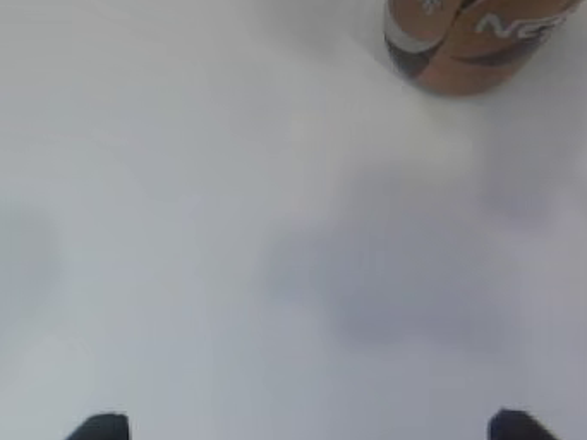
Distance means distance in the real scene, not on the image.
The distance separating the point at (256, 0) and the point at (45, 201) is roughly 111 mm.
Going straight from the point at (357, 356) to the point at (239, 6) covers 141 mm.
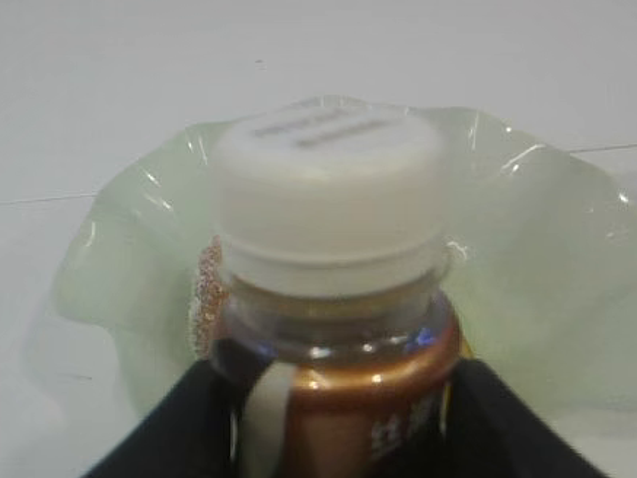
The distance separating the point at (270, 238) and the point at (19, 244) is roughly 290 mm.
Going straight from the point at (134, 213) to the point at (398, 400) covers 210 mm.
